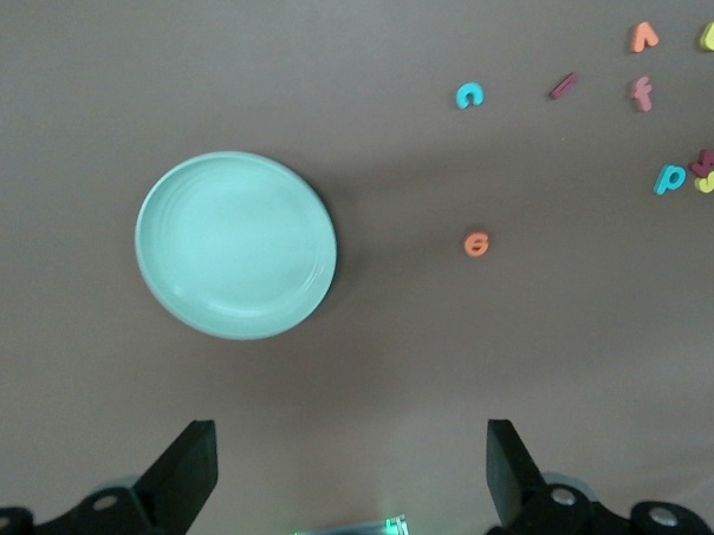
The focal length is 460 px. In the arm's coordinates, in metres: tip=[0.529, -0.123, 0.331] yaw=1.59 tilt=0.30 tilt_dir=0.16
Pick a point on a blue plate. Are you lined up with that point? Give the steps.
Blue plate: pixel (234, 240)
Going straight down, the gripper lands at: (355, 195)
Error right in the image ≈ -0.127 m
Error up in the image ≈ -0.041 m
Image right, in the arm's axes = (cos(yaw), sin(yaw)) = (cos(1.59), sin(1.59)) = (-0.019, 1.000)
Image up, in the arm's axes = (-sin(yaw), cos(yaw)) = (-1.000, -0.019)
Move = error right * image right + error up * image up = -0.127 * (-0.019, 1.000) + (-0.041) * (-1.000, -0.019) = (0.043, -0.126) m
New position = tip + move = (0.529, -0.123) + (0.043, -0.126) = (0.572, -0.249) m
Distance to move = sqrt(0.043^2 + (-0.126)^2) = 0.133 m
Lined up (within 0.02 m)? 0.133 >= 0.02, so no
